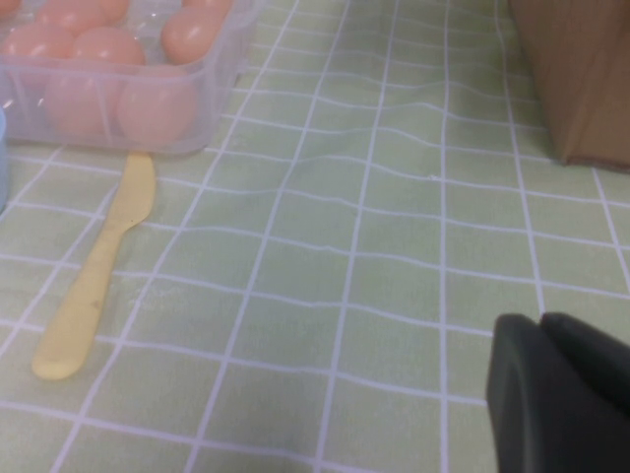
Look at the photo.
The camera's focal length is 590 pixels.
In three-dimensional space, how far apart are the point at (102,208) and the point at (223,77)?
4.9 inches

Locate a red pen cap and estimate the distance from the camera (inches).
I don't see any red pen cap in this image.

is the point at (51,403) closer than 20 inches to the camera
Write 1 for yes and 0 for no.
1

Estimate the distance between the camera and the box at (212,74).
14.0 inches

